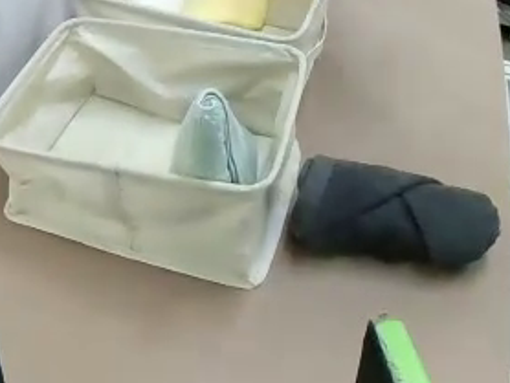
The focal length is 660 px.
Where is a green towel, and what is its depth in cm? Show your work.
Pixel: (213, 145)
Endpoints: (213, 180), (224, 97)
Apparent size = √((224 - 213)² + (180 - 97)²) = 84 px
True size ≈ 7.4 cm
Distance from the camera = focal length · true size / apparent size = 660 · 7.4 / 84 = 58.1 cm
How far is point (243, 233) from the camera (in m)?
0.582
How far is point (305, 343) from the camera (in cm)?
58.9
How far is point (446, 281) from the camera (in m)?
0.633
